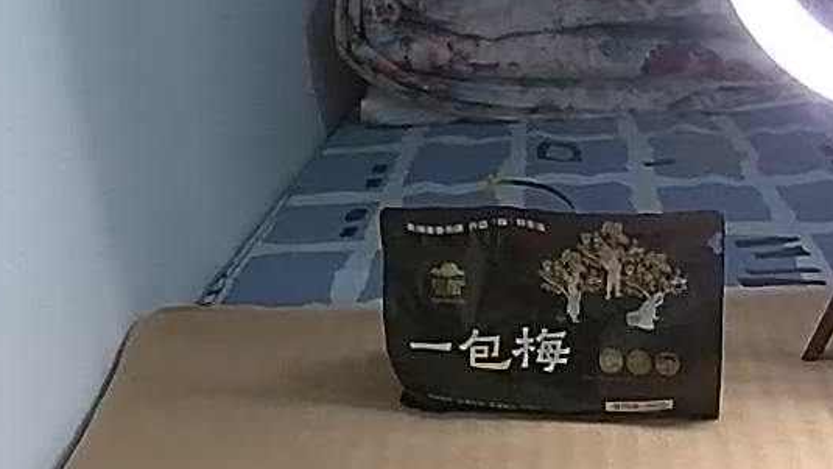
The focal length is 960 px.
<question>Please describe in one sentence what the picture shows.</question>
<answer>A black package with white Chinese characters and a tree illustration stands on a tan surface, with blue patterned fabric and folded floral bedding behind it and a bright light at the upper right.</answer>
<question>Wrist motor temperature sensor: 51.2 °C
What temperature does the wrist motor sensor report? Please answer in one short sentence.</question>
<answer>The wrist motor sensor reports a temperature of 51.2 °C.</answer>
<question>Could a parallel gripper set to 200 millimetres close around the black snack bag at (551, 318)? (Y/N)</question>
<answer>Y</answer>
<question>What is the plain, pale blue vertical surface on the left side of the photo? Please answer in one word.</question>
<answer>Wall</answer>
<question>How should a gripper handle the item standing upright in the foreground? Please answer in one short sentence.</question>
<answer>It should be grasped gently and kept upright so that the packaging is not crushed or torn.</answer>
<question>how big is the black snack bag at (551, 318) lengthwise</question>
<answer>236 millimetres</answer>
